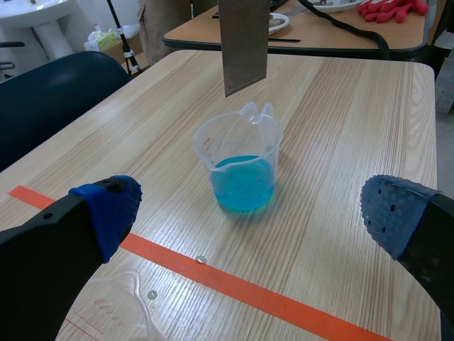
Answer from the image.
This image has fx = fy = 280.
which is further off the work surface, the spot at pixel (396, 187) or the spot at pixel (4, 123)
The spot at pixel (396, 187)
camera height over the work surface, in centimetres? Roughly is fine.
26cm
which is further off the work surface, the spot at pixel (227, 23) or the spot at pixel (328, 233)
The spot at pixel (227, 23)
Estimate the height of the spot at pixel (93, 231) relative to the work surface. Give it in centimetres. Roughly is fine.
19cm
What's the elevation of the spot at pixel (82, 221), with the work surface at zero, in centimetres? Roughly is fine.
20cm
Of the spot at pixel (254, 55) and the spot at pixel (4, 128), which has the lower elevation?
The spot at pixel (4, 128)
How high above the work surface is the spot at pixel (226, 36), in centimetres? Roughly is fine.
20cm
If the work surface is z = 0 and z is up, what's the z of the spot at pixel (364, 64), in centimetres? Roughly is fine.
0cm
